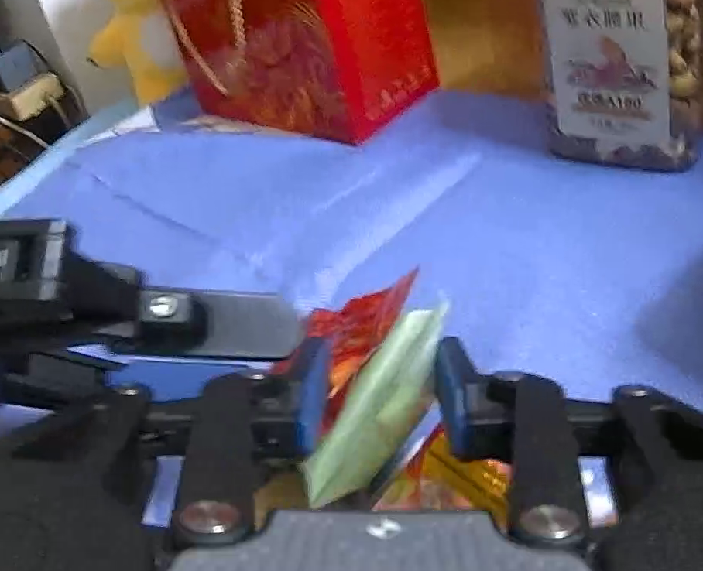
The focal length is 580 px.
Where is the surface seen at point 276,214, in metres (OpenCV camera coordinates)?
(-0.040, -0.037, 0.301)

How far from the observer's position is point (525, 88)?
350mm

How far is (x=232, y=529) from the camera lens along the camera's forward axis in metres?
0.06

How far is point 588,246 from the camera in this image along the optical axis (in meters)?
0.23

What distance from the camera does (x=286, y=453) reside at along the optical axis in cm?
9.5

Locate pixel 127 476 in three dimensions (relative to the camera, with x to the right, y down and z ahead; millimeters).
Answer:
(-31, 27, 74)

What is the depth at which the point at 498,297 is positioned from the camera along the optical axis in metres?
0.22

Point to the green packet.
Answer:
[376,415]

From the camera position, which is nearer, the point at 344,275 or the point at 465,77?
the point at 344,275

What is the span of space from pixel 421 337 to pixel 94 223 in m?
0.29

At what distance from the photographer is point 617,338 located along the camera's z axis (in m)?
0.19

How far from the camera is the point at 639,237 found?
0.726 feet

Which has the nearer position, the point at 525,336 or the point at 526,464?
the point at 526,464

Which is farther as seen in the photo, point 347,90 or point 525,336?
point 347,90

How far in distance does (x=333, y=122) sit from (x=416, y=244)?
0.466 ft

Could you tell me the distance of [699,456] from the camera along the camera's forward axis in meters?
0.07

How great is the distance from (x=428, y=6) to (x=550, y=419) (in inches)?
15.23

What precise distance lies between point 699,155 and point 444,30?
221mm
